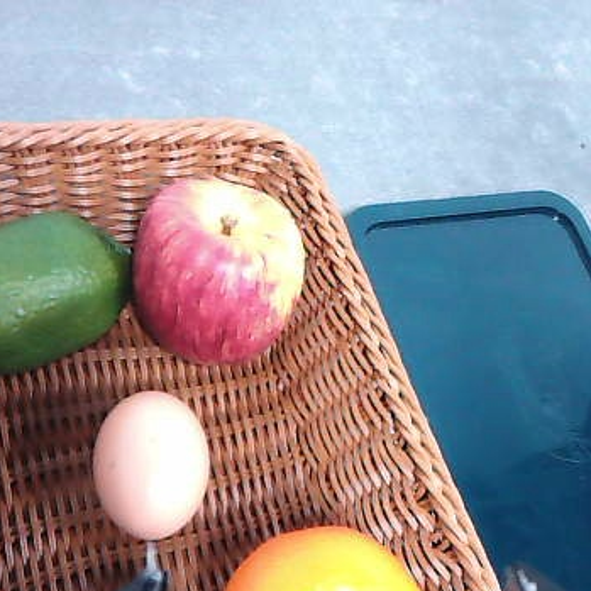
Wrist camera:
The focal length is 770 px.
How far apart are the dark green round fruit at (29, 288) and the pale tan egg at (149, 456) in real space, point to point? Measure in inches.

approximately 3.0 in

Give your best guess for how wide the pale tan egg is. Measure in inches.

approximately 1.7 in

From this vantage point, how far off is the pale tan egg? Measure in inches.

approximately 11.1 in

